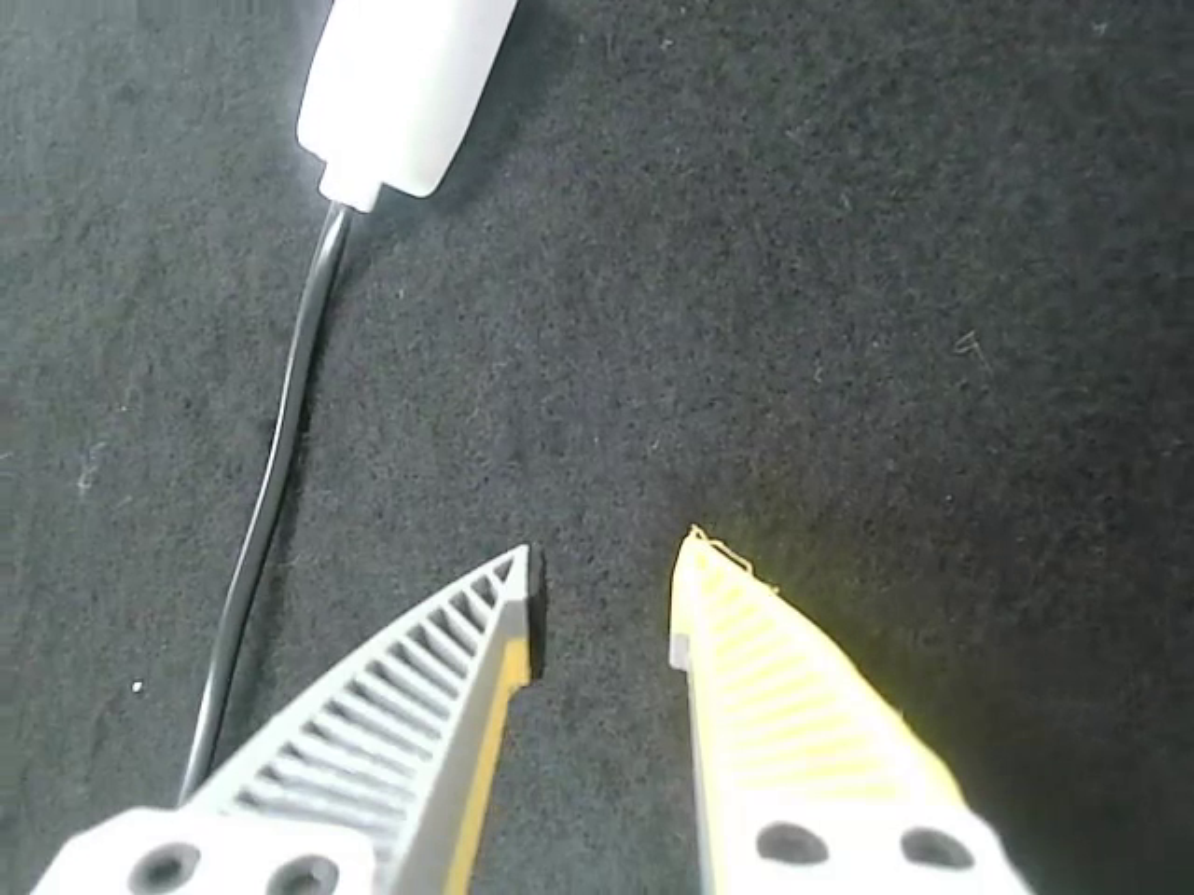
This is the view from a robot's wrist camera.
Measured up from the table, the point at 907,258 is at 0.000m.
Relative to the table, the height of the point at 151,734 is 0.000m.
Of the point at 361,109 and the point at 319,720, the point at 319,720 is higher.
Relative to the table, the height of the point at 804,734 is 0.053m.
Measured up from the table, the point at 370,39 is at 0.022m.
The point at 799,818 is 0.067m above the table.
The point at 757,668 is 0.045m above the table.
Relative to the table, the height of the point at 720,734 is 0.055m.
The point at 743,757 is 0.057m above the table.
